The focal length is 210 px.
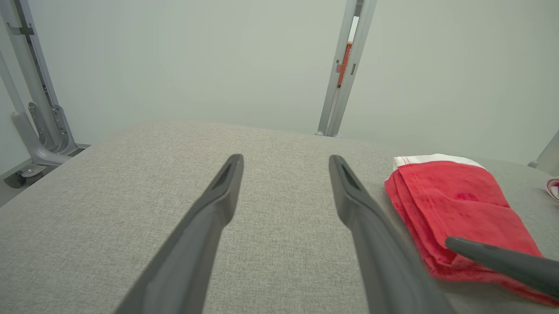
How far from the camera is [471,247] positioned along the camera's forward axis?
156mm

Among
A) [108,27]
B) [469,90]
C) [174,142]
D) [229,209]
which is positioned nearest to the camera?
[229,209]

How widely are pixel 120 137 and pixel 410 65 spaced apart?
2.771 ft

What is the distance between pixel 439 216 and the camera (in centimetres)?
22.8

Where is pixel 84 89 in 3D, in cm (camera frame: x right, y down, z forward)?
(-72.3, -22.3, 76.3)

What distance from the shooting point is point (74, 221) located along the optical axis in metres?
0.227

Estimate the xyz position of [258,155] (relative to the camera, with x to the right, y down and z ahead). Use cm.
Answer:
(-3.6, 1.1, 37.3)

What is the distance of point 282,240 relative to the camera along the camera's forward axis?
235 mm

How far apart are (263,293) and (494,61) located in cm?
99.8

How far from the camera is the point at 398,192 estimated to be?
0.272m

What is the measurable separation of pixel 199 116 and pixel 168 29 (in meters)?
0.299

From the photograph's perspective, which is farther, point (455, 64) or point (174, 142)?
point (455, 64)

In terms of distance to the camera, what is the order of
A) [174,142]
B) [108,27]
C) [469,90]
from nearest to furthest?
[174,142] → [108,27] → [469,90]

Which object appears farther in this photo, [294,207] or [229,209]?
[294,207]

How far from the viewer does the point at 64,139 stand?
840 mm

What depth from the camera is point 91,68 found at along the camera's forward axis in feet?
2.384

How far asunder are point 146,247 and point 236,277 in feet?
0.321

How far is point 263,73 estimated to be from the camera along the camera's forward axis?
0.737 meters

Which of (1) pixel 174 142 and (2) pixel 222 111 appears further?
(2) pixel 222 111

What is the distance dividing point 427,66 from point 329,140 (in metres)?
0.519

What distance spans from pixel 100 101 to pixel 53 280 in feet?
2.719

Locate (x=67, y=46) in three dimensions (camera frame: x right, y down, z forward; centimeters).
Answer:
(-72.3, -35.4, 68.7)

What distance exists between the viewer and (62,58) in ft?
2.319
